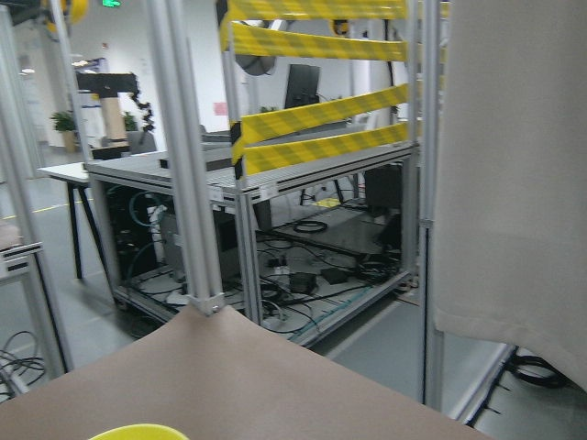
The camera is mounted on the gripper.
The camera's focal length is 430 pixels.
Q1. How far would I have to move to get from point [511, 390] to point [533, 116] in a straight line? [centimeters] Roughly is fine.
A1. 101

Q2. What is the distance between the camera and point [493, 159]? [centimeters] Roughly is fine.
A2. 83

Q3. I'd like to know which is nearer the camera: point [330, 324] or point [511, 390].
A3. point [511, 390]

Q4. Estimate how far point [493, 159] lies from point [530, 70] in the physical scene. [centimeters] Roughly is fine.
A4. 17

